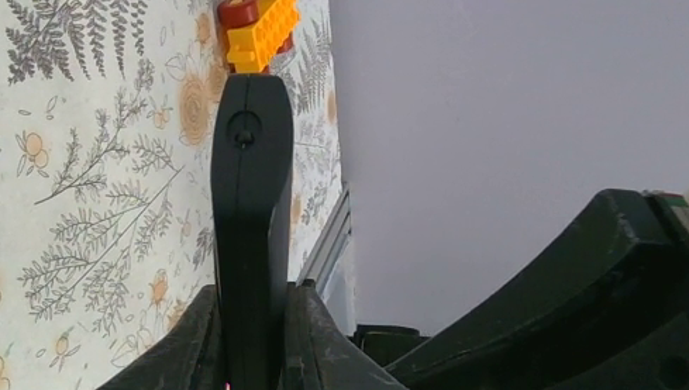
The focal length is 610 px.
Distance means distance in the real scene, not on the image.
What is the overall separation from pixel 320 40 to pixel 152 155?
0.387m

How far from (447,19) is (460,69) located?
61 millimetres

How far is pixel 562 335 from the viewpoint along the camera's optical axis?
169 mm

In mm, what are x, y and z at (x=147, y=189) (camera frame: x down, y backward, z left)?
(-3, -336, 113)

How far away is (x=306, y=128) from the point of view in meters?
0.643

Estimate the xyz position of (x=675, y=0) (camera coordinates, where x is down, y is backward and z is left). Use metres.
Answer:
(-0.199, -0.673, -0.336)

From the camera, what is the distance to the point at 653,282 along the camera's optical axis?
15.9 centimetres

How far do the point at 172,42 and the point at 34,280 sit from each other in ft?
0.570

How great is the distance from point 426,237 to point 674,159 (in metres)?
0.304

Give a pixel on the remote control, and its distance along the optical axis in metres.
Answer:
[251,203], 0.094 metres

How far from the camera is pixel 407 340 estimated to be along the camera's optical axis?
512 mm

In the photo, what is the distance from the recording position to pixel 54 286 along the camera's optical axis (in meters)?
0.258

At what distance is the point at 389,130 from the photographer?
799mm

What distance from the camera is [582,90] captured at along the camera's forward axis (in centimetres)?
73.1

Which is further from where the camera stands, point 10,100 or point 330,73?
point 330,73

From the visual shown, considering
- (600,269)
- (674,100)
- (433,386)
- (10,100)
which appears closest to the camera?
(600,269)

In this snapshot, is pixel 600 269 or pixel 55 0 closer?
pixel 600 269

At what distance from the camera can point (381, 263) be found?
0.892 metres
